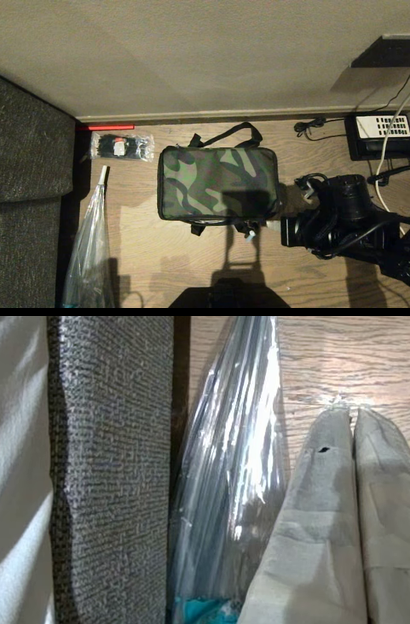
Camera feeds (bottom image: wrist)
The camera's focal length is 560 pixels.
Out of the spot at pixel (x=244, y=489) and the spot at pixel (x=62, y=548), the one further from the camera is the spot at pixel (x=244, y=489).
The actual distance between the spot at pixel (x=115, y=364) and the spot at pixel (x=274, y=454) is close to 10.1 inches.
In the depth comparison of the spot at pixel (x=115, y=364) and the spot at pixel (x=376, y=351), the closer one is the spot at pixel (x=115, y=364).
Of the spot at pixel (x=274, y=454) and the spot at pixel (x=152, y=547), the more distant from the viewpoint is the spot at pixel (x=274, y=454).
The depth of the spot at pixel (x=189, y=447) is 22.8 inches.
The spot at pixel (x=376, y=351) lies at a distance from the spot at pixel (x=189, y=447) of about 8.9 inches.
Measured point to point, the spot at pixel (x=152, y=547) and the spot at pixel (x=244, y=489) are 5.4 inches apart.
